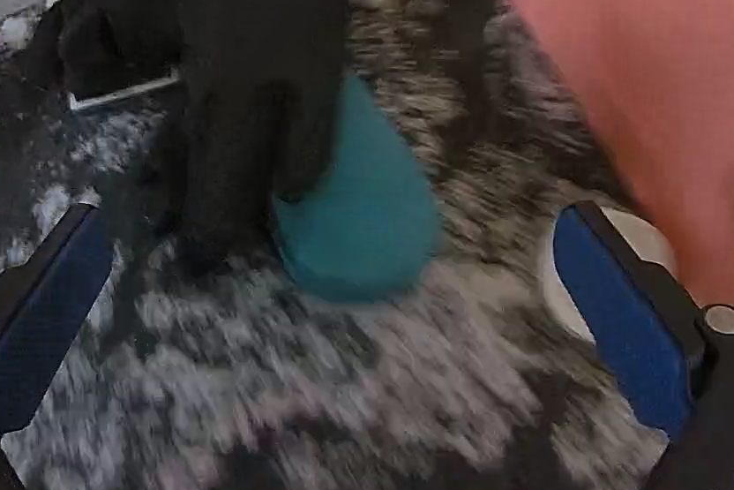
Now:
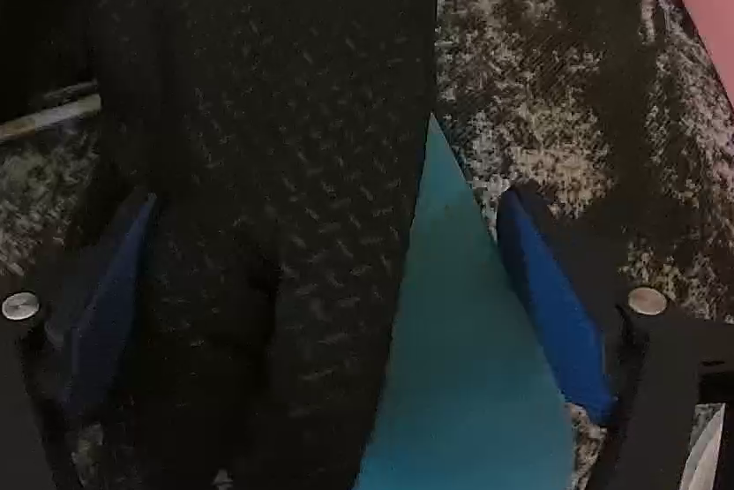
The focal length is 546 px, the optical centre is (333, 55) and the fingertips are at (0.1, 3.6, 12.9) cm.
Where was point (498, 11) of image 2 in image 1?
[393, 34]
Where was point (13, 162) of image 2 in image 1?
[114, 119]
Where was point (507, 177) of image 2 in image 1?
[396, 106]
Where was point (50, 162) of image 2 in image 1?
[139, 116]
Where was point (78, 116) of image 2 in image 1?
[163, 86]
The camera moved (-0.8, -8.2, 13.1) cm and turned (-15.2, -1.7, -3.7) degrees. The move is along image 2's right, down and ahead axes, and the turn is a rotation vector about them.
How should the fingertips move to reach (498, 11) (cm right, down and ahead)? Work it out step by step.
Match in image 1: (393, 34)
Lens distortion: small
With the camera's turn undone = (393, 34) rotated by (15.2, 1.7, 3.7) degrees = (419, -112)
Shift in y = -112 - 11 = -123 px
Pixels from centre = -112 - 55 = -167 px
Depth = (focal length × move down - pixels from centre × move ahead) / shift = (546 × (-8.2) - (-167) × 13.1) / (-123) = (-4477.2 - (-2187.7)) / (-123) = -2289.5 / (-123) = 18.6 cm
Right of the camera ≈ 5.8 cm
Down from the camera ≈ -1.5 cm
Offset = (right, down, depth) - fingertips = (5.8, -1.5, 18.6) - (0.1, 3.6, 12.9) = (5.7, -5.1, 5.7) cm
Is that point where the fingertips would close? no
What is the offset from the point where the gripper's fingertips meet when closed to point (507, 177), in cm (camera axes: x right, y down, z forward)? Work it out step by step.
Match in image 1: (396, 106)
Lens distortion: small
With the camera's turn undone = (396, 106) rotated by (15.2, 1.7, 3.7) degrees = (415, -35)
Shift in y = -35 - 177 = -212 px
Pixels from centre = -35 - 55 = -90 px
Depth = (focal length × move down - pixels from centre × move ahead) / shift = (546 × (-8.2) - (-90) × 13.1) / (-212) = (-4477.2 - (-1179)) / (-212) = -3298.2 / (-212) = 15.6 cm
Right of the camera ≈ 5.3 cm
Down from the camera ≈ 3.7 cm
Offset = (right, down, depth) - fingertips = (5.3, 3.7, 15.6) - (0.1, 3.6, 12.9) = (5.2, 0.1, 2.7) cm
Is that point where the fingertips would close? no
